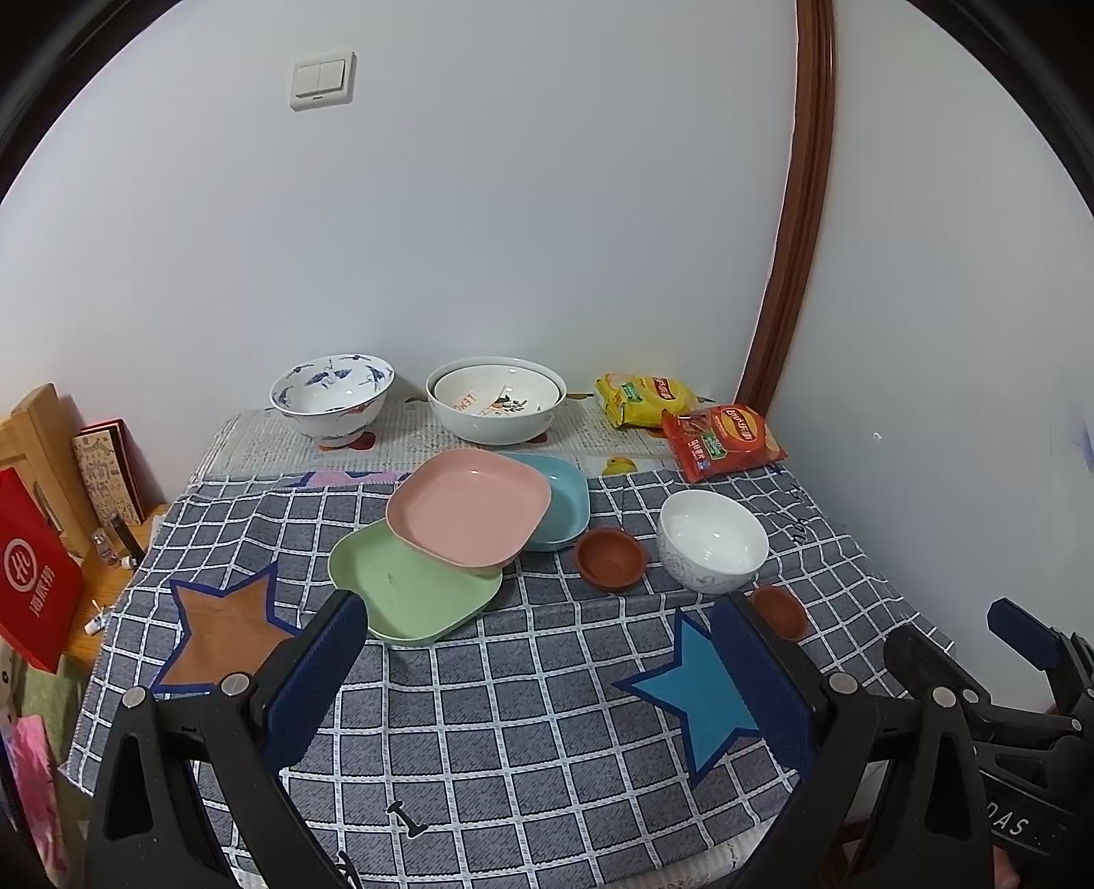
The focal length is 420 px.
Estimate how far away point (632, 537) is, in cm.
41.6
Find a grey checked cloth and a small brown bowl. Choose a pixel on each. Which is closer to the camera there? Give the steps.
Grey checked cloth: at (541, 776), depth ≈ 24.8 cm
Small brown bowl: at (609, 556), depth ≈ 42.1 cm
Depths: 24.8 < 42.1
Closer to the camera: grey checked cloth
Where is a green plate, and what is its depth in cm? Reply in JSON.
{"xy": [416, 597], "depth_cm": 35.9}
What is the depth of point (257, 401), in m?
0.59
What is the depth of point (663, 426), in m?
0.59
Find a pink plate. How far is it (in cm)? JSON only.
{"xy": [469, 507], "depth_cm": 41.6}
